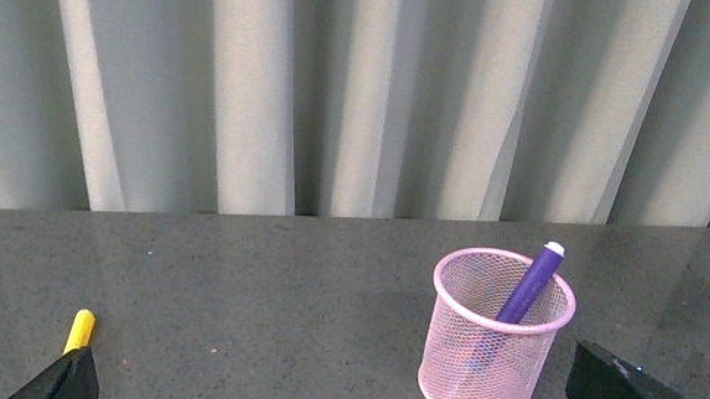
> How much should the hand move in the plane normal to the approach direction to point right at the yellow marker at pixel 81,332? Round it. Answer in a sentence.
It's 16 centimeters to the left and 22 centimeters down in the gripper's frame.
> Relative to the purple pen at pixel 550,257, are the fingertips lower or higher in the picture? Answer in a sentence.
In the picture, the fingertips appear lower than the purple pen at pixel 550,257.
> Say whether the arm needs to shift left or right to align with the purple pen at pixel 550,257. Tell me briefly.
Right, that's it.
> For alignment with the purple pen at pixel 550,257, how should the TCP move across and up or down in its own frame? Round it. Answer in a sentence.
The in-plane displacement from the gripper axis to the purple pen at pixel 550,257 amounts to 18 centimeters to the right and 13 centimeters down.
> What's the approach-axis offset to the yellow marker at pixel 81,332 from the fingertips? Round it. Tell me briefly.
29 centimeters.
